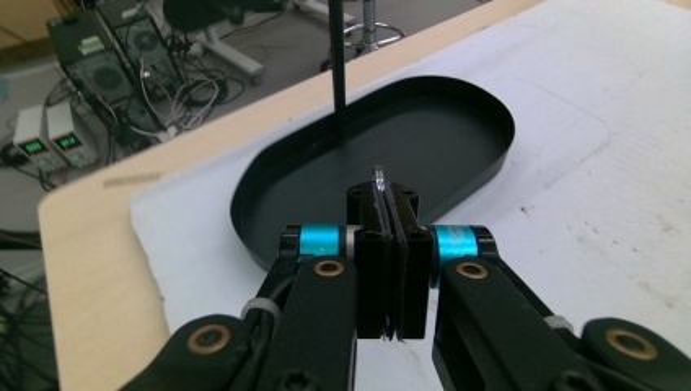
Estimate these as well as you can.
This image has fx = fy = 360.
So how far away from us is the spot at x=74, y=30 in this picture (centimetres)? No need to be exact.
124 centimetres.
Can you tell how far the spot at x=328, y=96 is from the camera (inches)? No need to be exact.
18 inches.
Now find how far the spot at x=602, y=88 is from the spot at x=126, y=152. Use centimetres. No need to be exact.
147 centimetres.
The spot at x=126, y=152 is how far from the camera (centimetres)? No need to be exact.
134 centimetres.
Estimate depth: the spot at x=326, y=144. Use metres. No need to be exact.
0.38 metres.
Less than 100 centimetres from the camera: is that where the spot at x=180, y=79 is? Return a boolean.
False
